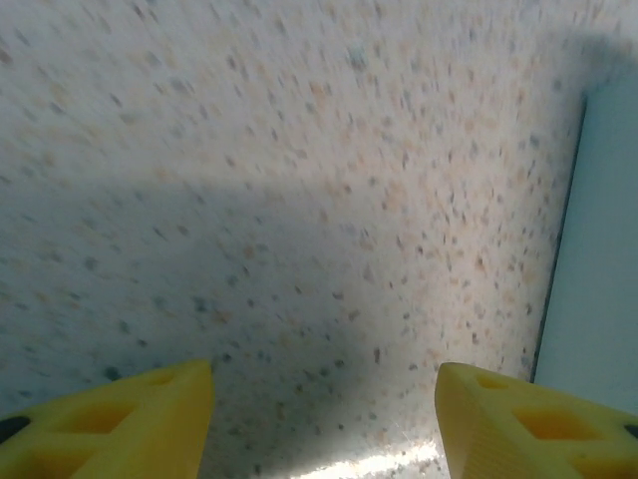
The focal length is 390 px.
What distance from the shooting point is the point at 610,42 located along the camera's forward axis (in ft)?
0.52

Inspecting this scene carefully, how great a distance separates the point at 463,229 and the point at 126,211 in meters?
0.10

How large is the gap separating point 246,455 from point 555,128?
0.15 meters

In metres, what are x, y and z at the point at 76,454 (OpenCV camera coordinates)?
(-0.037, 0.033, 0.058)

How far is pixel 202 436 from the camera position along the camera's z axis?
0.290 ft

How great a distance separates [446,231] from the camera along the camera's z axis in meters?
0.13

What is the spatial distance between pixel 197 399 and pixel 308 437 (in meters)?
0.04

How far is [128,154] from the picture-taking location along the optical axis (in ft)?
0.34

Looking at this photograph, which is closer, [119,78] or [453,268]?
[119,78]

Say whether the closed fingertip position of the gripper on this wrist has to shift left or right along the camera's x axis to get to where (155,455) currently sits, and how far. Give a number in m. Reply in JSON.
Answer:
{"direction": "left", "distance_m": 0.029}

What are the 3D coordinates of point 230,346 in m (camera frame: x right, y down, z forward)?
(-0.024, 0.030, 0.107)

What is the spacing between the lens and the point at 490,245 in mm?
132

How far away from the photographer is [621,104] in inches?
5.31

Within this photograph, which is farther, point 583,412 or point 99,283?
point 99,283

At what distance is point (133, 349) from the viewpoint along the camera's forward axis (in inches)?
3.94

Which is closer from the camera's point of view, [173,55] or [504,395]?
[504,395]

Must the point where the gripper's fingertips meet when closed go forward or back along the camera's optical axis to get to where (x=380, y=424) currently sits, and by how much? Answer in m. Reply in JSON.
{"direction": "forward", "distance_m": 0.023}

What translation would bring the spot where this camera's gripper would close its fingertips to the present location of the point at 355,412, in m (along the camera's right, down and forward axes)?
(0.010, 0.017, 0.021)

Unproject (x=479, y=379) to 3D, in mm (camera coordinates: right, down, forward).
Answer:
(33, 29, 79)

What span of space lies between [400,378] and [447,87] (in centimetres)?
9.8

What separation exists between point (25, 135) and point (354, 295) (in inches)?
3.86

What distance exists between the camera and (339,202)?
0.391 ft

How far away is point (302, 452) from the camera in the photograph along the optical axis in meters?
0.11

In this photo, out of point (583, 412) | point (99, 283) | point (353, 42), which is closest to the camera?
point (583, 412)

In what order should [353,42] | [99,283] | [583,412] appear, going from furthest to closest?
[353,42]
[99,283]
[583,412]

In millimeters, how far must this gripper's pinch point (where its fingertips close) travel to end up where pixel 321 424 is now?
27

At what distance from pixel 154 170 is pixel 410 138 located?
0.261ft
